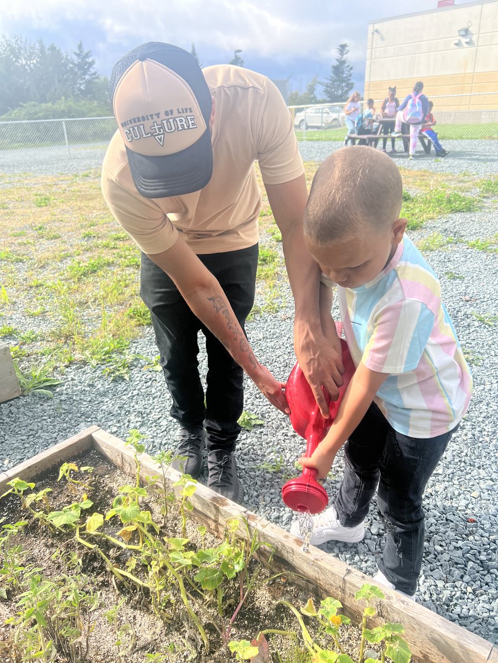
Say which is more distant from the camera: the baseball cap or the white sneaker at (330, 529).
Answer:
the white sneaker
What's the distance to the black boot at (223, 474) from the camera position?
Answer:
174 centimeters
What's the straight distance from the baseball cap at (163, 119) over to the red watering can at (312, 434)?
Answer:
67 centimeters
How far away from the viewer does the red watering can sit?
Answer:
129 centimeters
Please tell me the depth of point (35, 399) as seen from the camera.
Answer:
231 centimeters
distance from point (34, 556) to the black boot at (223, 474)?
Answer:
53 centimeters
